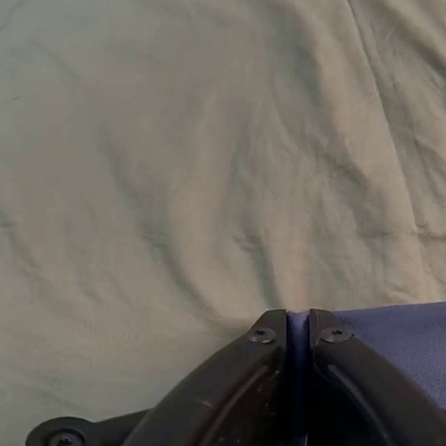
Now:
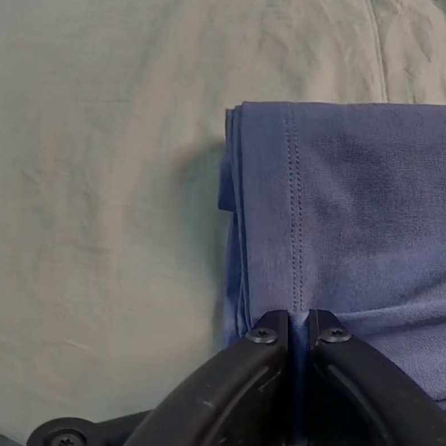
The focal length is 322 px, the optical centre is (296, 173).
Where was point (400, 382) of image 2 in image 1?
on the gripper
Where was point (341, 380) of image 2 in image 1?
on the gripper
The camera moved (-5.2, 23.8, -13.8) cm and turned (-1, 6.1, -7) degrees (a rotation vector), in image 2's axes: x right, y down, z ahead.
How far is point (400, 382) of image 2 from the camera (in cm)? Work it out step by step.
Same point in image 1: it moves with the camera, so can't triangulate
Estimated depth ≈ 6.2 cm
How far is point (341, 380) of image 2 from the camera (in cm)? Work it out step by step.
Same point in image 1: it moves with the camera, so can't triangulate
Estimated depth ≈ 6.8 cm
